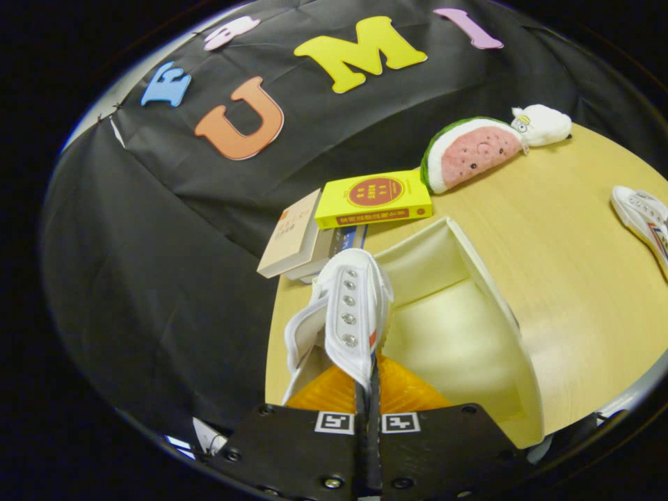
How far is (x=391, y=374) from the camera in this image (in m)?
0.106

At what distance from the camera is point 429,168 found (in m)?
0.443

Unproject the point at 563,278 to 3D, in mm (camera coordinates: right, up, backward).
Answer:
(326, -47, -189)

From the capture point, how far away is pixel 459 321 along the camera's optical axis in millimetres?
277

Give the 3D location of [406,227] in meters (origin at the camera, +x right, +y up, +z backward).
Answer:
(0.162, 0.062, -0.489)

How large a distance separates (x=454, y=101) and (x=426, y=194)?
0.469 meters

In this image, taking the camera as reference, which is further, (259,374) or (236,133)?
(259,374)

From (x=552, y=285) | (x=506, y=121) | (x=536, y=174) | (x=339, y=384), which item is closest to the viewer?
(x=339, y=384)

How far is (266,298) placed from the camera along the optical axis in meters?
0.968

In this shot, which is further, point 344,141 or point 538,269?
point 344,141

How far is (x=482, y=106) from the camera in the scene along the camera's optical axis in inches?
19.06

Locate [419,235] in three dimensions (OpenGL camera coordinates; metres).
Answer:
(0.096, 0.020, -0.239)

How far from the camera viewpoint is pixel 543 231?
0.839 ft

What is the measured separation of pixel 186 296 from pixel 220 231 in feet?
1.167

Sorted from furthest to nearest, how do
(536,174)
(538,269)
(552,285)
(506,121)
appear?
(506,121) → (536,174) → (538,269) → (552,285)

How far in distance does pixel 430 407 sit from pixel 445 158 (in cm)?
50.3

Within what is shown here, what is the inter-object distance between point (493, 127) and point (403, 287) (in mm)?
473

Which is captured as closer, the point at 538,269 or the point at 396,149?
the point at 538,269

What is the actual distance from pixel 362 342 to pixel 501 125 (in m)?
0.594

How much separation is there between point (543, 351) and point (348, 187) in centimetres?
56.3

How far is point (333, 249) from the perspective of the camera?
20.27 inches

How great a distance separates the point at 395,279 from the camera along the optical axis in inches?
11.92

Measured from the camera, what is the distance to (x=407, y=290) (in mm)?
324
